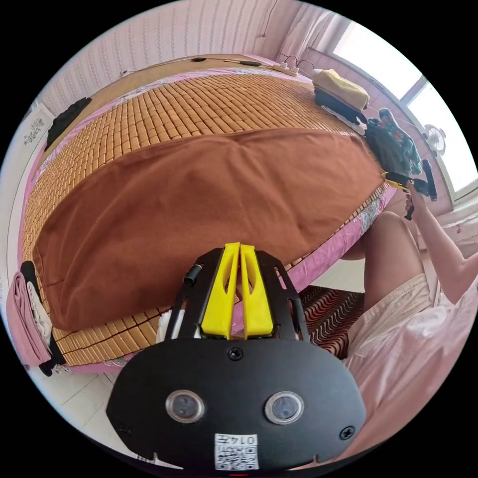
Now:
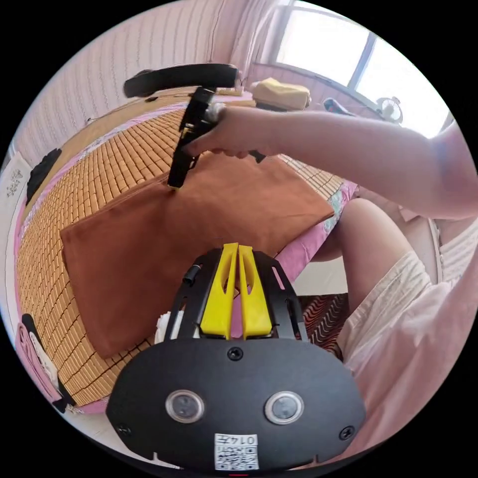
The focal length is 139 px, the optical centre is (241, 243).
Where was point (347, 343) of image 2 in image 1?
[357, 335]
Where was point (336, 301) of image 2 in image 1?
[351, 298]
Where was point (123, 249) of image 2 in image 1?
[175, 198]
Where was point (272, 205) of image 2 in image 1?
[327, 194]
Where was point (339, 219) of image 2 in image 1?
[371, 225]
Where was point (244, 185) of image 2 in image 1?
[305, 167]
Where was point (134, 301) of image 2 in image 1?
[181, 256]
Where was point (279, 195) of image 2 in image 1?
[333, 187]
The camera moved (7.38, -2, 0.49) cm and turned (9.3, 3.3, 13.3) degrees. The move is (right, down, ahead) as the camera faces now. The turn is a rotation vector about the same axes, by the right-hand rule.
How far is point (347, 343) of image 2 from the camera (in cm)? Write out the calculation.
Match in image 1: (357, 335)
Lens distortion: too large to triangulate
Depth by eye ≈ 16.2 cm
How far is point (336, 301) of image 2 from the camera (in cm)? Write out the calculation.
Match in image 1: (351, 298)
Lens distortion: too large to triangulate
Depth by eye ≈ 27.8 cm
